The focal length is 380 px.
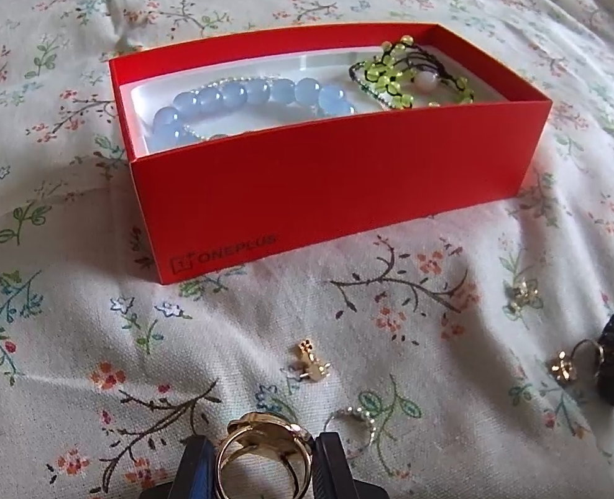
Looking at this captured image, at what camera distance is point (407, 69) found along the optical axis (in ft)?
0.710

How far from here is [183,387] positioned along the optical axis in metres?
0.135

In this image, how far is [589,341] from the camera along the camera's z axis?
0.160 m

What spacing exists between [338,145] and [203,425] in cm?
10.1

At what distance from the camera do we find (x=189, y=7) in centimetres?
32.4

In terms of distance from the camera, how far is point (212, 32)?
0.310m

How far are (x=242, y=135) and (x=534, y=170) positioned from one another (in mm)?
168

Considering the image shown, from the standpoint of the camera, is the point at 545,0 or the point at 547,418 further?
the point at 545,0

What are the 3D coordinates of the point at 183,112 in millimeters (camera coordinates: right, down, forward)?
(-48, -56, 174)

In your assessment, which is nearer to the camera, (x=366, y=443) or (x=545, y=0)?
(x=366, y=443)

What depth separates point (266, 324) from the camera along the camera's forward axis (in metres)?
0.156

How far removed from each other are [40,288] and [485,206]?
197 millimetres

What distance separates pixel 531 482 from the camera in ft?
0.392

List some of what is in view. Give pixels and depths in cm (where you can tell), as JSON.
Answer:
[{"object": "gold charm", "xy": [309, 361], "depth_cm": 14.8}, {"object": "red box", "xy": [330, 178], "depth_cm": 16.2}, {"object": "gold ring", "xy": [261, 478]}, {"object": "green bead bracelet", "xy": [404, 71]}, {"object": "silver ring", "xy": [358, 423]}, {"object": "blue bead bracelet", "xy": [242, 103]}]

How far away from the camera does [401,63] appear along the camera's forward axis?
8.57 inches

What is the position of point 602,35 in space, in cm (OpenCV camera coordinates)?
(35.9, -27.5, 42.3)

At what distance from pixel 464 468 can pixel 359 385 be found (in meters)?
0.044

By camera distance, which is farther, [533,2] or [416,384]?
[533,2]
